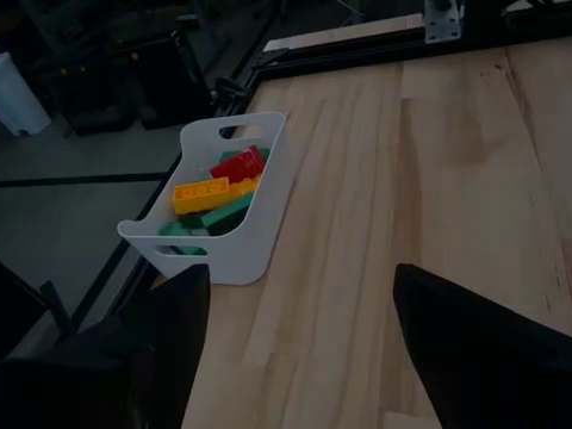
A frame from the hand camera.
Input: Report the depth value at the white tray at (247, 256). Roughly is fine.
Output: Looks like 36 cm.
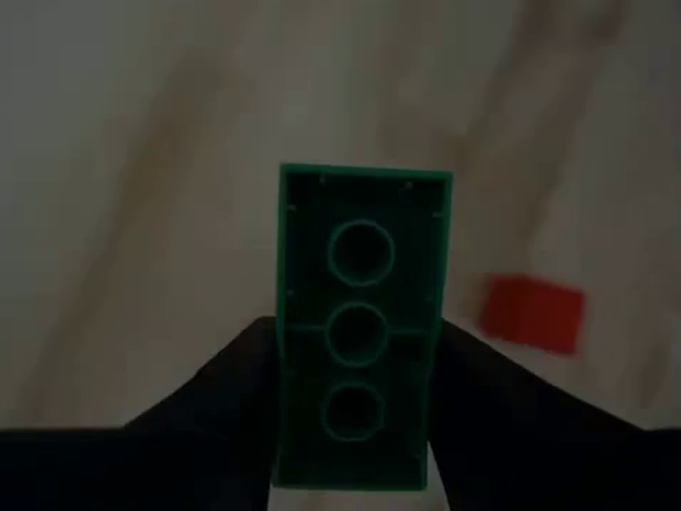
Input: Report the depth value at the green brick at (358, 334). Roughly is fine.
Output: Looks like 9 cm.
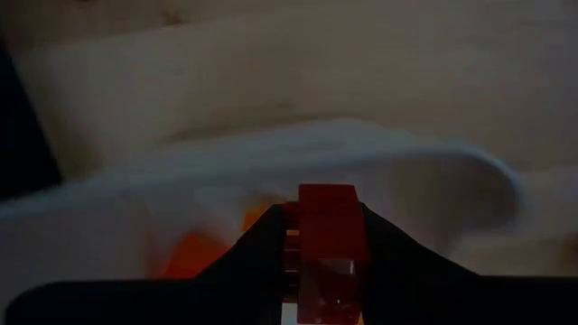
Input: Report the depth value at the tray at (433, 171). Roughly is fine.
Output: Looks like 16 cm.
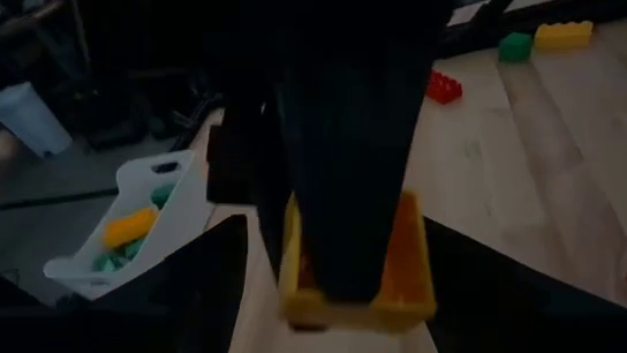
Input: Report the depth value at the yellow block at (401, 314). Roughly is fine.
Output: Looks like 8 cm.
